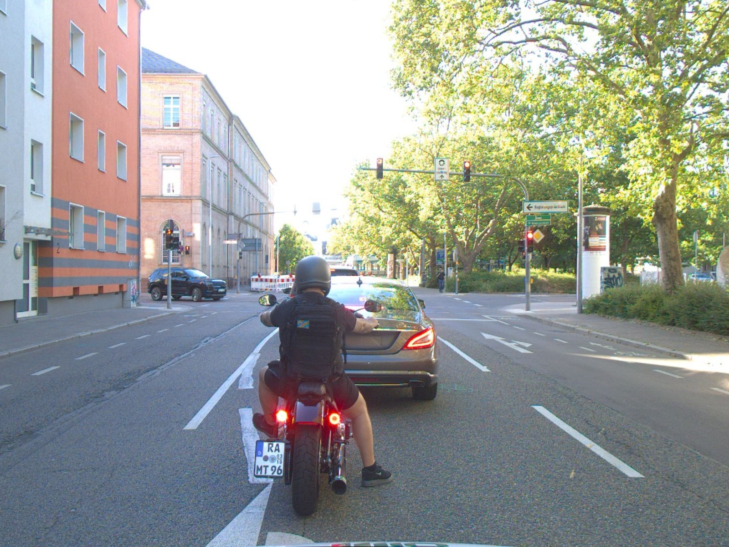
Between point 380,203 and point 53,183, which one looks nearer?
point 53,183

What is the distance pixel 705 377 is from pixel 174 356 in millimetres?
9051

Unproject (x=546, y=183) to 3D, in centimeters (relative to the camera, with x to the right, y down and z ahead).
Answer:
(1218, -575, 4959)

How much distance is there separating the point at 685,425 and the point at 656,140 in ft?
43.1

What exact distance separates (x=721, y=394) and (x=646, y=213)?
501 inches

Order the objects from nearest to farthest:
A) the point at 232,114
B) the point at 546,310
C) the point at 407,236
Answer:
1. the point at 546,310
2. the point at 232,114
3. the point at 407,236

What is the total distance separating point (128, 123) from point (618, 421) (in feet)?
84.6

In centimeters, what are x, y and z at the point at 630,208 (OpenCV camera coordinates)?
(778, -181, 2163)

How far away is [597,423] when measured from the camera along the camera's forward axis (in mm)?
7736

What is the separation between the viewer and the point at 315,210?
5179 centimetres

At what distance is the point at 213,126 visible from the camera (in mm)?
53429

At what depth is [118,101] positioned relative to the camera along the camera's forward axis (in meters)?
28.0

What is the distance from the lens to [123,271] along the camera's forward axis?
94.3ft

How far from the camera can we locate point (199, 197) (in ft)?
157

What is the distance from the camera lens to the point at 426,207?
192 feet

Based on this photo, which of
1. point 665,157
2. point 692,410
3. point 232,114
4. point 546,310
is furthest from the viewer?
point 232,114

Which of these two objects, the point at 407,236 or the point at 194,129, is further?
the point at 407,236

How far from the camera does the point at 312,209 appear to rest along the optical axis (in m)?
51.7

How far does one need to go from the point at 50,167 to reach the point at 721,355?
59.8 feet

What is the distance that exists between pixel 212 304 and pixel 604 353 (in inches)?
883

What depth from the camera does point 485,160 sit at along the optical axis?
49.1 metres

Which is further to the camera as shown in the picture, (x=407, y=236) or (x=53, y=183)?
(x=407, y=236)

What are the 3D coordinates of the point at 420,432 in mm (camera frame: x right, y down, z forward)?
(553, 1509, 7343)
